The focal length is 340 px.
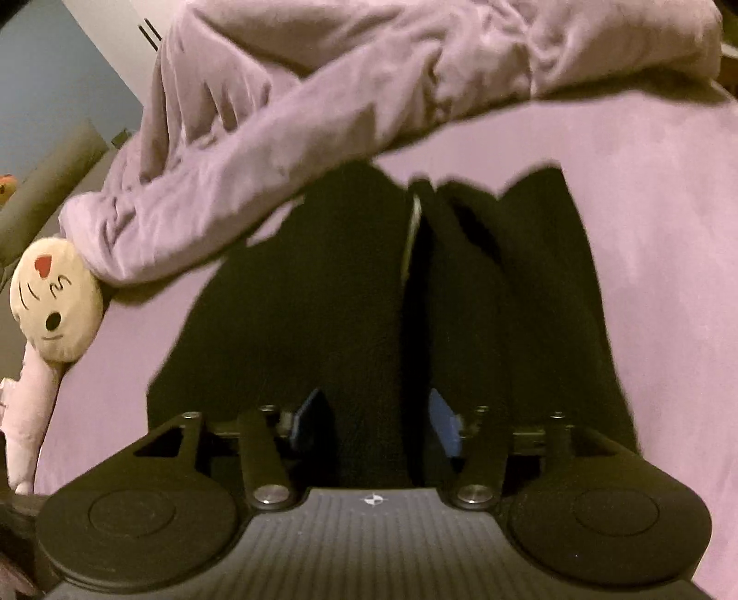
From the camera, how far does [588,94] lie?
290 millimetres

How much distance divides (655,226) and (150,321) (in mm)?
629

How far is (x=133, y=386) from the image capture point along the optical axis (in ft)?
1.295

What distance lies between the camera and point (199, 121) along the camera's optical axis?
57.0 cm

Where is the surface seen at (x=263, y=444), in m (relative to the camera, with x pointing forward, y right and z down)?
(0.074, -0.025, 0.030)

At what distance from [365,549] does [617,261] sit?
228 millimetres

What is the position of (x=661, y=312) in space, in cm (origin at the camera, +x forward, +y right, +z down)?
(15.6, 17.5, 0.0)

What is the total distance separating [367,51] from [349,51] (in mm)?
137

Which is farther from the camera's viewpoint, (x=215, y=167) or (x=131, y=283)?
(x=131, y=283)

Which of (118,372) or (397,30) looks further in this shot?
(118,372)

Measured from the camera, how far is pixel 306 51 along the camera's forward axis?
45.5 centimetres

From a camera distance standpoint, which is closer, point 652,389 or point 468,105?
point 652,389

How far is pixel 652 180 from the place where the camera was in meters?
0.199

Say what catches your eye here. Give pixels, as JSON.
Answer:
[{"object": "garment", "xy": [300, 300]}, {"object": "plush toy", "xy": [56, 305]}]

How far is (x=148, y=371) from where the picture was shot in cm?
39.2

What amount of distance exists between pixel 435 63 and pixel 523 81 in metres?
0.108

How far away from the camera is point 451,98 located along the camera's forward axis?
0.349m

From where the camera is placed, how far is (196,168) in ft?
1.464
